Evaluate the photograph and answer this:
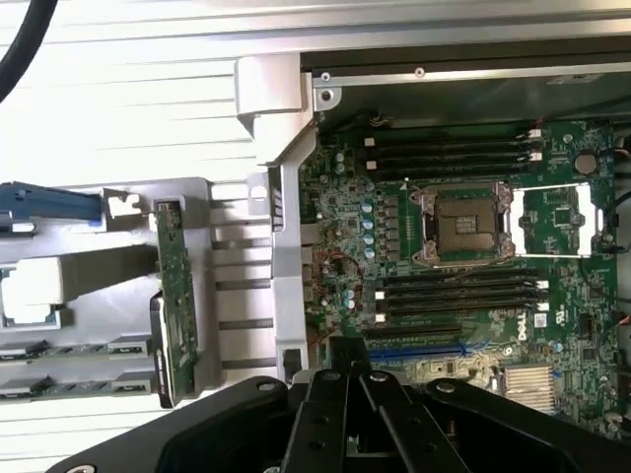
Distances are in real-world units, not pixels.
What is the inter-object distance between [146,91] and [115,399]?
30.6 centimetres

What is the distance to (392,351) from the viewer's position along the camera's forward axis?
364mm

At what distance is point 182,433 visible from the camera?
8.2 cm

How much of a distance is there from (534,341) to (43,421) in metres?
0.489

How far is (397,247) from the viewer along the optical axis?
354mm

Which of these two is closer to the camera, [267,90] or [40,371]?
[267,90]

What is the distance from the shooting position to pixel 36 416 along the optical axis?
1.257 feet

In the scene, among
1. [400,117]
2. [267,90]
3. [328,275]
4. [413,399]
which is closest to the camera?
[413,399]

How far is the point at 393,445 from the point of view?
0.078 m

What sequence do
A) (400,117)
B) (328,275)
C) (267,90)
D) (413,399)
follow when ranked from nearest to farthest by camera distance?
(413,399) → (267,90) → (400,117) → (328,275)

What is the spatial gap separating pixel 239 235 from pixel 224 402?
0.960 ft

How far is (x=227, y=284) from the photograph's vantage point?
381 mm

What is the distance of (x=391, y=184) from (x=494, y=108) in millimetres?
104

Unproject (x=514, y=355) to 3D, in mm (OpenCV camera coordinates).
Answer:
(190, 110, 368)

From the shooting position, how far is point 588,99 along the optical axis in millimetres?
295

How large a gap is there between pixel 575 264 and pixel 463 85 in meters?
0.243

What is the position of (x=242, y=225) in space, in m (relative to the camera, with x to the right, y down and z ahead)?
(-0.071, -0.015, 0.378)

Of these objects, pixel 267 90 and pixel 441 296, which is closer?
pixel 267 90

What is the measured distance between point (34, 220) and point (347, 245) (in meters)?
0.300

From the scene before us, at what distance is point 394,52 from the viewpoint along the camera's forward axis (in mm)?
206

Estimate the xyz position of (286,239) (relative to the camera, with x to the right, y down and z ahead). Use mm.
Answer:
(-17, 0, 224)

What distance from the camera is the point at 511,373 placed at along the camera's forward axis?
1.183ft

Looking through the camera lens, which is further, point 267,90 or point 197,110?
point 197,110
